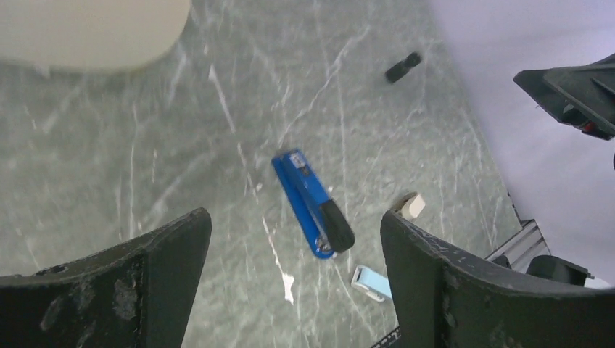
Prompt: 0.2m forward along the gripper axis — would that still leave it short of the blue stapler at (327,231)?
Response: no

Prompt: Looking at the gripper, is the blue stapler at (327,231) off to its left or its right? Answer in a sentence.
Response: Pretty sure it's right.

